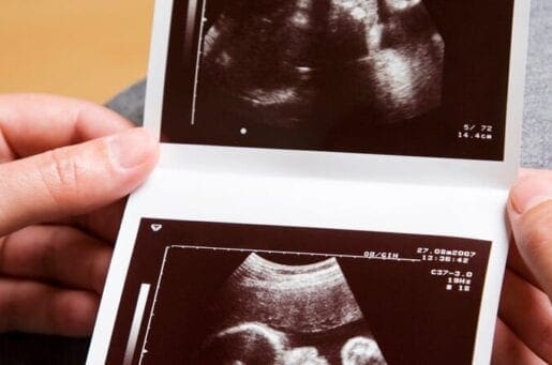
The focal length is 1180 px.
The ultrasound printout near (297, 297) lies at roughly thirty-three centimetres from the camera.
